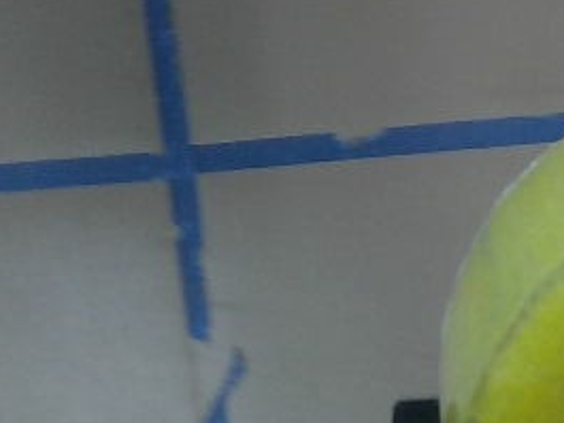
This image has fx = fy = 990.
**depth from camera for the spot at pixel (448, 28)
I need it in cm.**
The camera is 32.3 cm from the spot at pixel (448, 28).

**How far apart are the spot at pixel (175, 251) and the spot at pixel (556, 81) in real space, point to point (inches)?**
Roughly 5.7 in in a straight line.

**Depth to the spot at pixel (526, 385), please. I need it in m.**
Approximately 0.131 m.

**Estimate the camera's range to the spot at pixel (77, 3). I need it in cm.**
Close to 34.1 cm.

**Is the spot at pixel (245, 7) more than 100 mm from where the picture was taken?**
yes

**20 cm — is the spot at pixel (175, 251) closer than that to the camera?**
no

